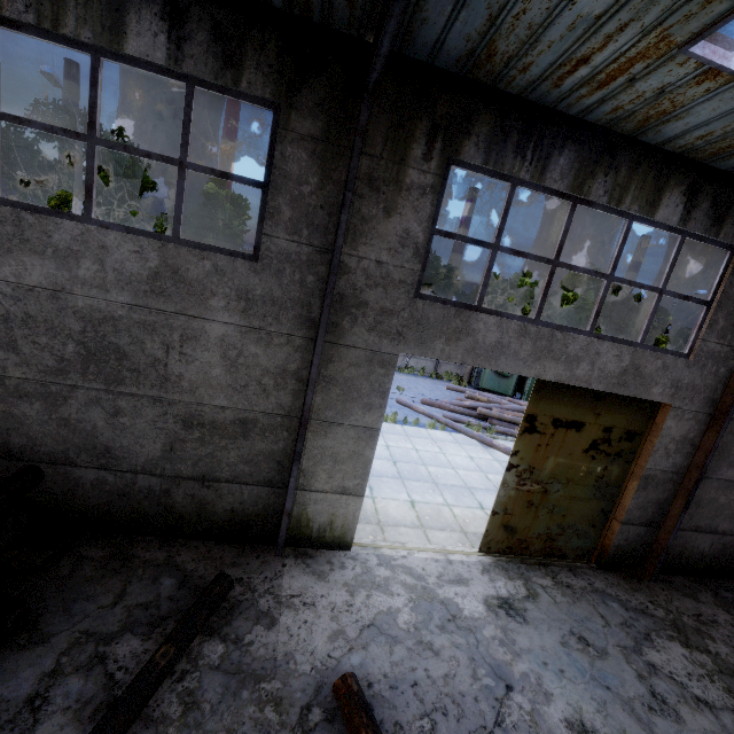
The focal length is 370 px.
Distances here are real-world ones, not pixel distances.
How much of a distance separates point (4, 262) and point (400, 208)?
5.43m

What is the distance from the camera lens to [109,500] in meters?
5.93

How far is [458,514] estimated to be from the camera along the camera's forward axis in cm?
907

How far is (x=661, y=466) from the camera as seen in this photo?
295 inches

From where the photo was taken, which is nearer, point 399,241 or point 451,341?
point 399,241

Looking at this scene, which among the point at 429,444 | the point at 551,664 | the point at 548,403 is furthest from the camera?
the point at 429,444

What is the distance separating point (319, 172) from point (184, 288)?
2533mm

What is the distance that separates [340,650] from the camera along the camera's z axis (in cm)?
504

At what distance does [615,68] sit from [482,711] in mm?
8177

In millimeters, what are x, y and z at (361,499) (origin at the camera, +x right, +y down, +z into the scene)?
(-93, 2394, 6633)

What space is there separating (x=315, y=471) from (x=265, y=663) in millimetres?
2612

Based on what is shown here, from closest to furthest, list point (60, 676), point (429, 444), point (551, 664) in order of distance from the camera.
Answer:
point (60, 676)
point (551, 664)
point (429, 444)

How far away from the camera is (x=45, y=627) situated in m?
4.50

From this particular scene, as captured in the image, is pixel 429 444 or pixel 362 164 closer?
pixel 362 164

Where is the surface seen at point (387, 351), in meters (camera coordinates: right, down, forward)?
(0.33, -0.25, 5.98)

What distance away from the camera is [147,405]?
18.5ft

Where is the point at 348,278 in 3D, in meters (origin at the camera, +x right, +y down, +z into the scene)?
(-0.29, -1.35, 5.59)

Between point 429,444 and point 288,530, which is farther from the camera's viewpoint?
point 429,444

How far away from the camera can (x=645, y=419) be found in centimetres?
740

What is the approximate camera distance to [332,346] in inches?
229

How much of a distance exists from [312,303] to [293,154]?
2039mm

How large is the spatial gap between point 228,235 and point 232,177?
1932cm

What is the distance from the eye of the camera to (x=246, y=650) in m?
4.76
